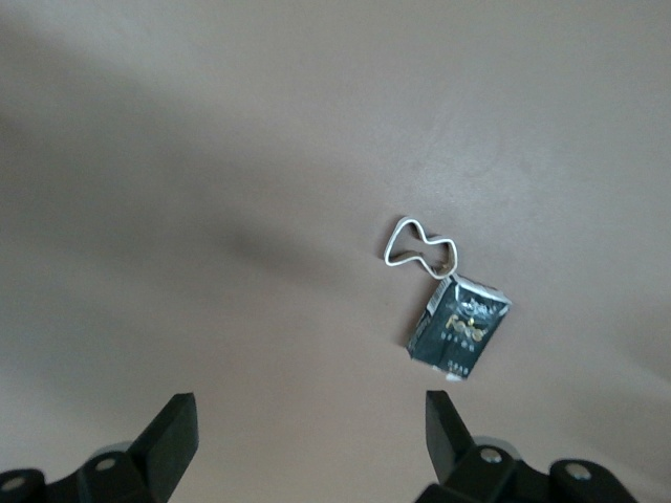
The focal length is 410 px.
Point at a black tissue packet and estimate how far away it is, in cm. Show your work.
Location: (464, 311)
Edges: (432, 365), (480, 285)
Span in the image = sqrt((480 - 432)**2 + (365 - 285)**2) = 93 px
Physical span ~ 7.3 cm
Depth = focal length * physical span / span in the image = 410 * 7.3 / 93 = 32.2 cm
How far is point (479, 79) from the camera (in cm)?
29.2
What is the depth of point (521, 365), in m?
0.34
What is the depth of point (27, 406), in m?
0.36
